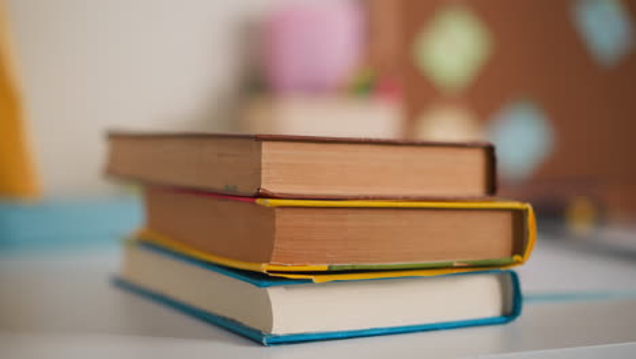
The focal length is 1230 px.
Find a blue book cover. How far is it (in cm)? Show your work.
Location: (280, 280)
Edges: (113, 280), (513, 317)
Apparent size = √((513 − 113)² + (317 − 280)²) = 402 px
Actual size ≈ 19.7 cm
Depth = focal length × actual size ÷ apparent size = 1230 × 19.7 ÷ 402 = 60.3 cm
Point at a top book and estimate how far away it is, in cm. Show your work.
Location: (306, 165)
Edges: (110, 157), (493, 173)
Apparent size = √((493 − 110)² + (173 − 157)²) = 383 px
Actual size ≈ 19.8 cm
Depth = focal length × actual size ÷ apparent size = 1230 × 19.8 ÷ 383 = 63.6 cm
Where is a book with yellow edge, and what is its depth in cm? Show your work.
Location: (340, 235)
Edges: (142, 230), (533, 241)
Apparent size = √((533 − 142)² + (241 − 230)²) = 391 px
Actual size ≈ 20.1 cm
Depth = focal length × actual size ÷ apparent size = 1230 × 20.1 ÷ 391 = 63.2 cm
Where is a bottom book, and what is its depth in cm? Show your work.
Location: (318, 301)
Edges: (114, 280), (518, 313)
Apparent size = √((518 − 114)² + (313 − 280)²) = 405 px
Actual size ≈ 20.9 cm
Depth = focal length × actual size ÷ apparent size = 1230 × 20.9 ÷ 405 = 63.5 cm
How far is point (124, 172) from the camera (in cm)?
75.6
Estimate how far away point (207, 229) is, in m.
0.672
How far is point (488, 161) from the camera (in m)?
0.671
